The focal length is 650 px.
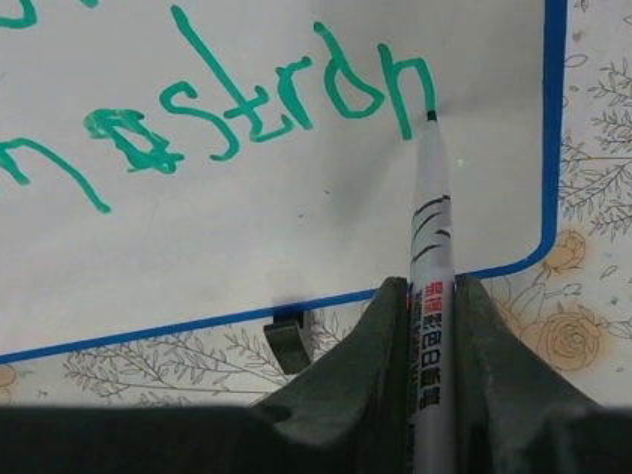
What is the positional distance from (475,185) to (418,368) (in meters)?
0.111

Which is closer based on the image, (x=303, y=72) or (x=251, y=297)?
(x=303, y=72)

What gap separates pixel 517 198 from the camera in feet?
0.708

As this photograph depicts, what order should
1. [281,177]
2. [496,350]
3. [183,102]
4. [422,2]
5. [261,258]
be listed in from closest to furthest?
[496,350] → [422,2] → [183,102] → [281,177] → [261,258]

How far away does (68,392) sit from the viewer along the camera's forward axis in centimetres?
31.6

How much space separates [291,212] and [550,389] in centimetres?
14.9

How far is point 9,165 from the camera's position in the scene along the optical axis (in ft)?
0.668

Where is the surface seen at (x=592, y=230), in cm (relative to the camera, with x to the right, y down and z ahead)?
(11.9, -0.3, 26.6)

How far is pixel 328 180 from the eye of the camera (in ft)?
0.683

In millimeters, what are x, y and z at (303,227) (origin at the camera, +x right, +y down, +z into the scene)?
(-3, -4, 227)

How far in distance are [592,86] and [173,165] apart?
0.575ft

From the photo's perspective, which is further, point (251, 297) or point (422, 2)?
point (251, 297)

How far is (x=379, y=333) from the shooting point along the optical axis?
0.344 feet

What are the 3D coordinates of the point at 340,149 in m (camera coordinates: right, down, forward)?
(0.008, -0.027, 0.197)

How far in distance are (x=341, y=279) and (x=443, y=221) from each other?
0.107 m

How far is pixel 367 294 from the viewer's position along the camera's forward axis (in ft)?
0.859

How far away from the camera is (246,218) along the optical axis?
0.732 ft

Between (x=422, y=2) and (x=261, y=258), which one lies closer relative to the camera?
(x=422, y=2)

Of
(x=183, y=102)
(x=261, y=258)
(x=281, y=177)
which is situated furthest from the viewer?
(x=261, y=258)

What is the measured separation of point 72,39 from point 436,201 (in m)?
0.096

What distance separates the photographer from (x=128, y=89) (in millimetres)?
180

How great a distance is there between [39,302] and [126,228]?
5.9cm

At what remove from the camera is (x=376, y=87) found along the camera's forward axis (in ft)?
0.582
